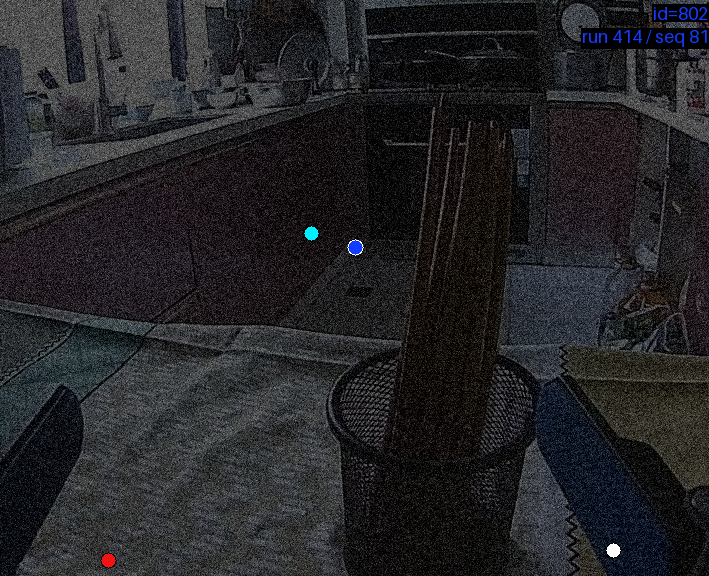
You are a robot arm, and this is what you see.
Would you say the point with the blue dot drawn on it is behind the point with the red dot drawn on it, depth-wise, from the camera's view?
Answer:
Yes.
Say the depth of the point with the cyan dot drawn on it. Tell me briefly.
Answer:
220.6 centimeters, roughly.
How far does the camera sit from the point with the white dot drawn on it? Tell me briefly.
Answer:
Somewhere near 8.1 centimeters.
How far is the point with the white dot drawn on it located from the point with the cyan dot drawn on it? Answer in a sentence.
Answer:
I get 215.2 centimeters.
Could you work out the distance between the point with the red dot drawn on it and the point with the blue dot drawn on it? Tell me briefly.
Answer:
About 248.9 centimeters, straight-line.
